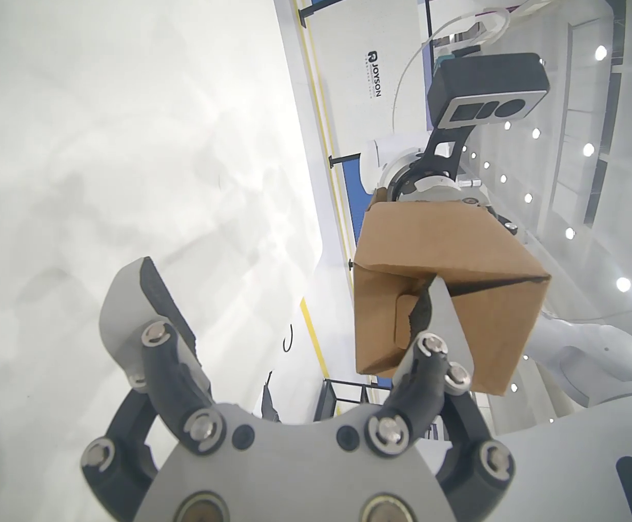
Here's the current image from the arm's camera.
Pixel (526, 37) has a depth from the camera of 4.107 m.
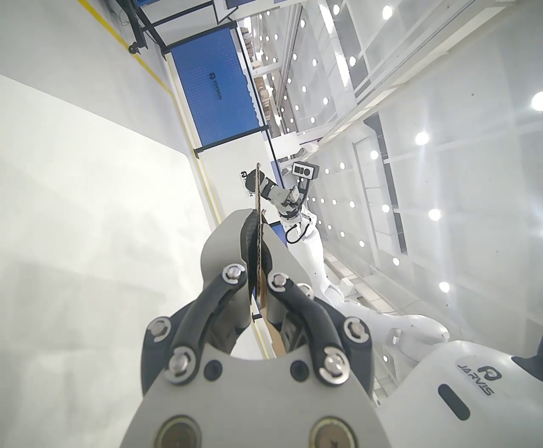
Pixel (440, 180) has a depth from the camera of 3.535 m.
